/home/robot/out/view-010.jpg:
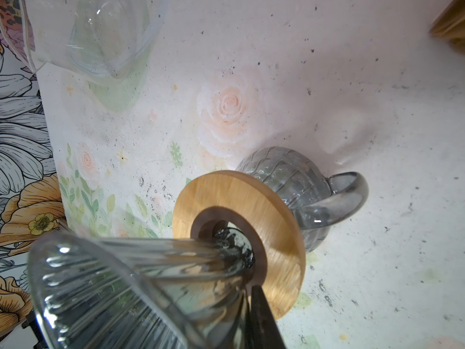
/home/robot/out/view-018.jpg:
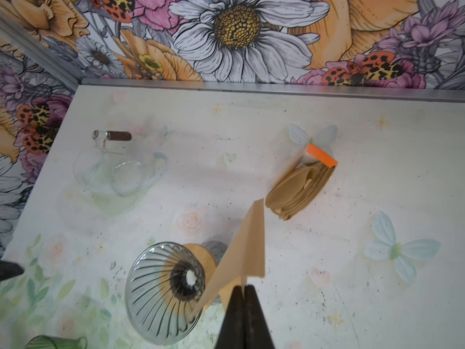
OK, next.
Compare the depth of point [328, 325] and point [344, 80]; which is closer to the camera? point [328, 325]
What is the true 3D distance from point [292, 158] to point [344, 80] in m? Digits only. 0.218
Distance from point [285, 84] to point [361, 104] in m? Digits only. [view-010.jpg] 0.069
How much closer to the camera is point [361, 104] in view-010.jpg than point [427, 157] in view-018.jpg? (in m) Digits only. 0.195
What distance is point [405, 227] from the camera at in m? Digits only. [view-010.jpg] 0.158
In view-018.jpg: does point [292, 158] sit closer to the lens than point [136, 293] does no
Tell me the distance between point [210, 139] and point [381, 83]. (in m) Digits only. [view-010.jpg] 0.180
